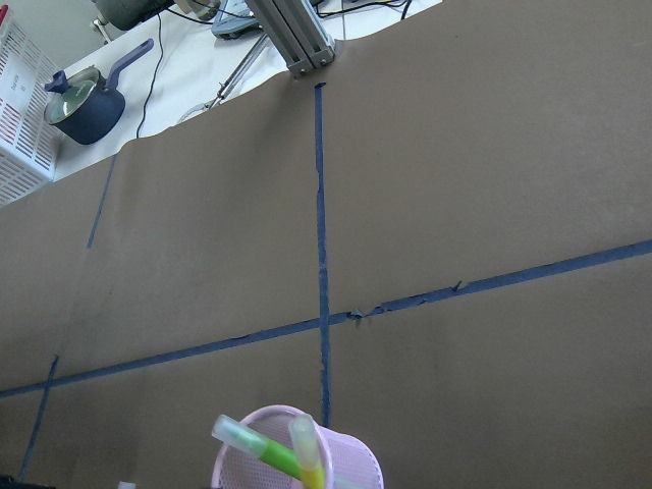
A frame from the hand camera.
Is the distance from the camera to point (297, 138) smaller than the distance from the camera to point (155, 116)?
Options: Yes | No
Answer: Yes
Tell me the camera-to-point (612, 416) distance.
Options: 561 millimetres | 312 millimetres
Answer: 312 millimetres
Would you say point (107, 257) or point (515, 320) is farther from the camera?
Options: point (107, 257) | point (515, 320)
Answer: point (107, 257)
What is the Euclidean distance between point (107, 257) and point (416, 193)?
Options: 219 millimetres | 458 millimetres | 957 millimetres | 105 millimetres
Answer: 458 millimetres
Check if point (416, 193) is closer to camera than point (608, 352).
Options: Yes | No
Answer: No
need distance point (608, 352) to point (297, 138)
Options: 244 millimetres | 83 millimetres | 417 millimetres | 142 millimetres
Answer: 417 millimetres
